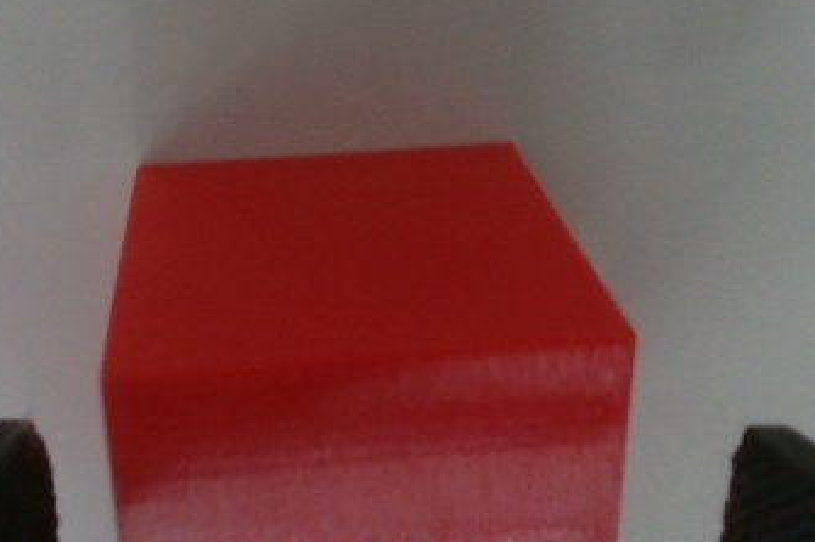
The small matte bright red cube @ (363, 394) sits 26 mm from the gripper's fingertips.
